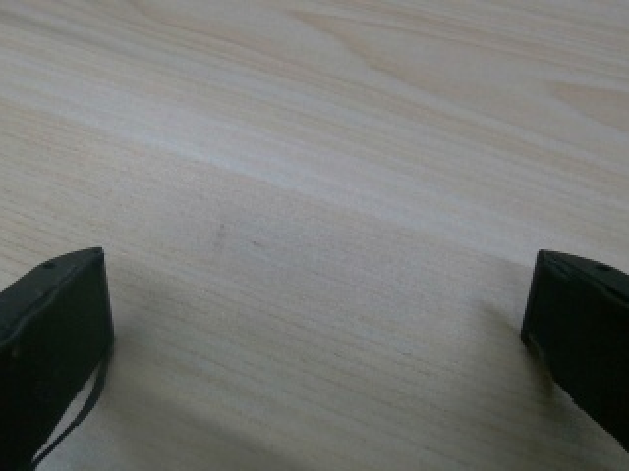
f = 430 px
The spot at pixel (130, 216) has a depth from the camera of 11 cm.
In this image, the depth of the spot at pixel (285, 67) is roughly 14 cm.
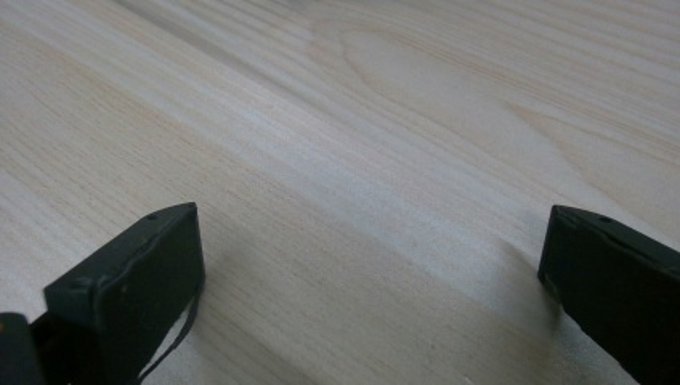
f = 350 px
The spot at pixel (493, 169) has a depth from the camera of 11 cm.
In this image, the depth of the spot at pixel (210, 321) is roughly 9 cm.
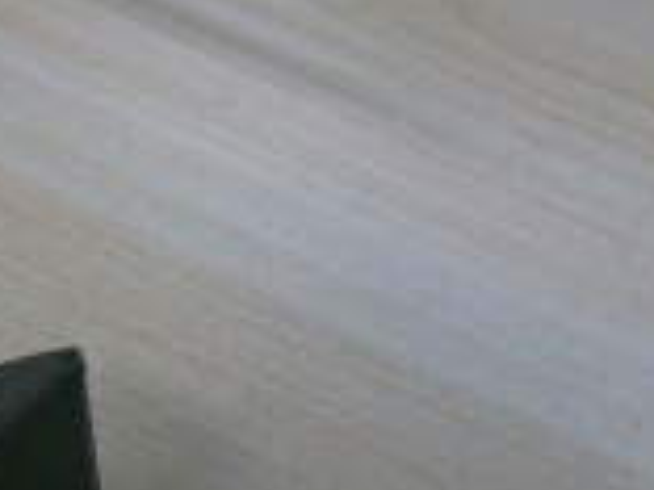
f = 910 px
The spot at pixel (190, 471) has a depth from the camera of 10 cm.
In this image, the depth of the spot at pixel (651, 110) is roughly 12 cm.
